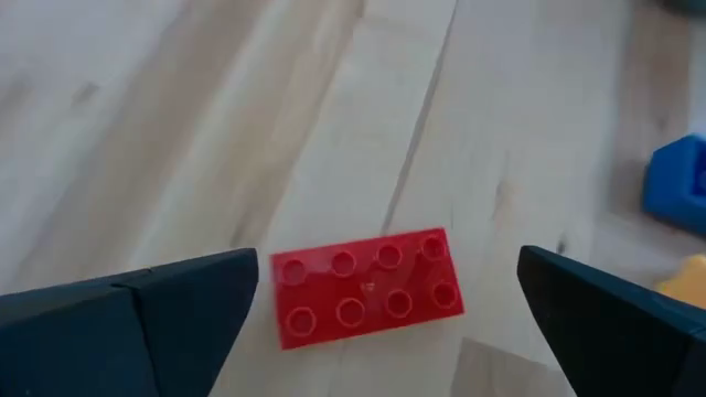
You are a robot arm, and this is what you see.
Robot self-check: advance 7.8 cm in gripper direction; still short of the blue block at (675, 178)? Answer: No.
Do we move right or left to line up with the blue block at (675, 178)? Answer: right
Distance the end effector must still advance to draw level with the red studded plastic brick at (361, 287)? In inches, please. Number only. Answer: 0.3
